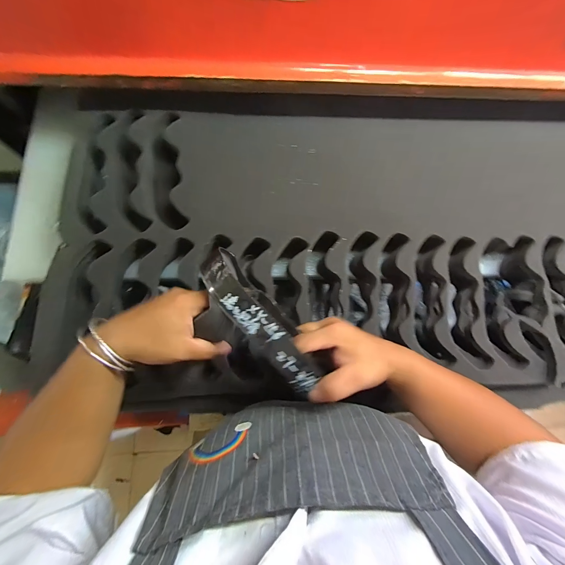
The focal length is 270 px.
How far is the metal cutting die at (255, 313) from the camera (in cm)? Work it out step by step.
Edges: (204, 262), (314, 386)
True span ≈ 18.0 cm
Span in the image = sqrt((314 - 204)^2 + (386 - 262)^2) = 166 px
Distance from the camera = focal length * true span / span in the image = 270 * 18.0 / 166 = 29.3 cm
